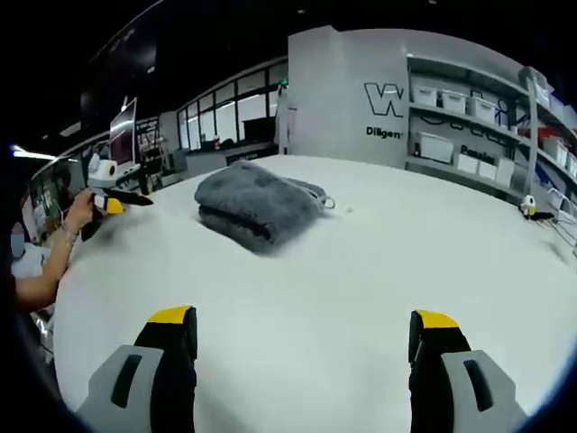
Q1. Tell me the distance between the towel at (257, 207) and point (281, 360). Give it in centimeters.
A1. 19.9 cm

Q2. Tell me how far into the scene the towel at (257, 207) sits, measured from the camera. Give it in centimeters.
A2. 26.6 cm

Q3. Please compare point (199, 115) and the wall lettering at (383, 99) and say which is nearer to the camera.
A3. the wall lettering at (383, 99)

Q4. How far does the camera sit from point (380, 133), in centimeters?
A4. 213.4 cm

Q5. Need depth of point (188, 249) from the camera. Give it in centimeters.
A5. 26.6 cm

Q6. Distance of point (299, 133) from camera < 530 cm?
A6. yes

